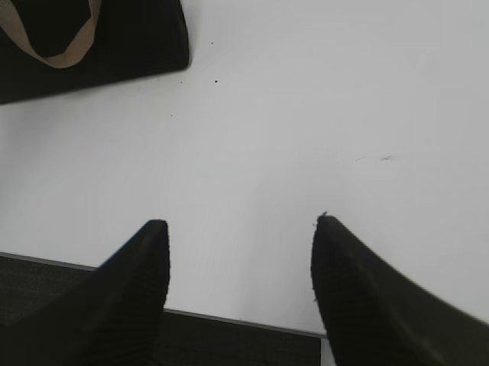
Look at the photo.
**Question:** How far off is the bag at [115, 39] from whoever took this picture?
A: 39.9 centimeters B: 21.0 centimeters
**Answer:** A

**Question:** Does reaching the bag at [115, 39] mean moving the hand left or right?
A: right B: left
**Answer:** B

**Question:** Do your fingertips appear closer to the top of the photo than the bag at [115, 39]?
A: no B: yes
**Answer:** A

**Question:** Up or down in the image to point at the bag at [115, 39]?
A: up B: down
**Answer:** A

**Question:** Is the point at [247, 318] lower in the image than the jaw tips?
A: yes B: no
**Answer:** A

